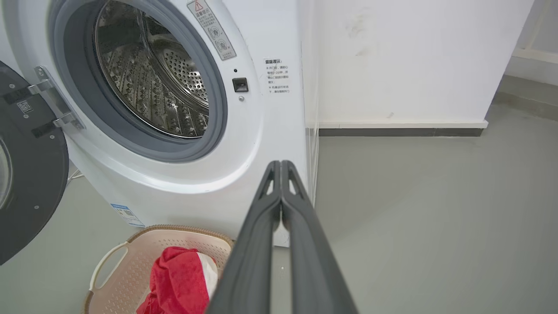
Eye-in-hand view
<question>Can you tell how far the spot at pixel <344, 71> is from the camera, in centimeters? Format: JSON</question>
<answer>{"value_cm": 84.1}</answer>
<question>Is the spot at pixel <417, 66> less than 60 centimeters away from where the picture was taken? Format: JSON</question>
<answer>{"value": false}</answer>
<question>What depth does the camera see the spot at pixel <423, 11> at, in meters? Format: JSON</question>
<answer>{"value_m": 0.673}</answer>
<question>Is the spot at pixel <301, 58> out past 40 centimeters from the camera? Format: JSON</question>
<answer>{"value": false}</answer>
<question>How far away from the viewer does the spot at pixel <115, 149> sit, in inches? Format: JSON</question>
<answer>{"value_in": 19.7}</answer>
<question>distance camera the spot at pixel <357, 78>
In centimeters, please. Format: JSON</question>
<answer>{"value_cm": 84.7}</answer>
